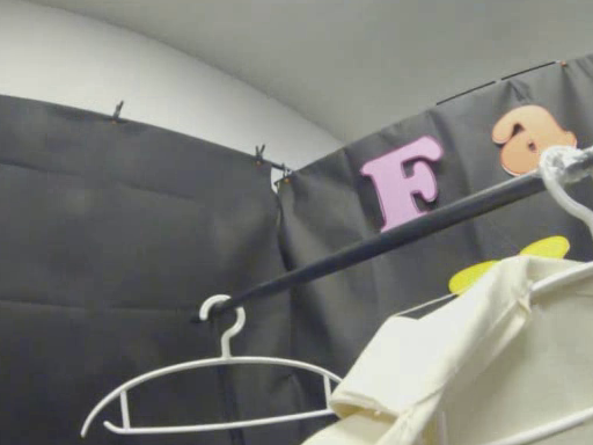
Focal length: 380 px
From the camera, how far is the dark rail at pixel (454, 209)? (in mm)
284 millimeters
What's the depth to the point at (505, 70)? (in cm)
217.4 centimeters
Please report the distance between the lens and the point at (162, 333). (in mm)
805 millimeters
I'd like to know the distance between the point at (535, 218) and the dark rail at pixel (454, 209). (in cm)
68.7 centimeters
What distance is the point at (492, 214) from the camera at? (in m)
0.881 meters
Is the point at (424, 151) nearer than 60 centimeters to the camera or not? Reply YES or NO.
NO
